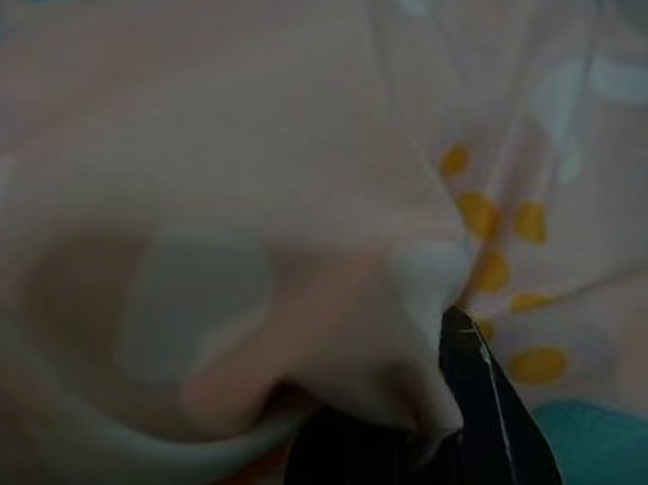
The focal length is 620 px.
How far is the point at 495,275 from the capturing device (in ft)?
0.34

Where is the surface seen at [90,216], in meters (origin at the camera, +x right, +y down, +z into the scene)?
(-0.025, -0.003, 0.068)

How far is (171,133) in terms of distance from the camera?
72 millimetres

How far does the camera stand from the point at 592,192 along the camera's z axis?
0.12 meters

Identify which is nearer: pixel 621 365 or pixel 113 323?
pixel 113 323

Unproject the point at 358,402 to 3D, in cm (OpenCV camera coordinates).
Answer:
(0.4, 1.7, 6.7)

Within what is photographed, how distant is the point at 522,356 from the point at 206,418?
0.05 m

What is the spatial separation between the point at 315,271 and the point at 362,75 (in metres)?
0.03

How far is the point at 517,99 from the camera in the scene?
0.11 metres

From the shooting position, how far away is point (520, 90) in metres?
0.12

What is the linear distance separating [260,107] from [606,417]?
67 millimetres

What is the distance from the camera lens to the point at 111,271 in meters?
0.07

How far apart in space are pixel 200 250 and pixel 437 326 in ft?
0.09

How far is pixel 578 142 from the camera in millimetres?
122

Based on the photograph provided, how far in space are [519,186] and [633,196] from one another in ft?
0.10

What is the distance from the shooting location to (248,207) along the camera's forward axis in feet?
0.22

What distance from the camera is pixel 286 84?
0.08 metres

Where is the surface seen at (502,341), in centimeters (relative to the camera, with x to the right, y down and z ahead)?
(2.9, 1.6, 10.1)

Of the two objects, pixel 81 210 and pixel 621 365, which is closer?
pixel 81 210

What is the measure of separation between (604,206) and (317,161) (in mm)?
71
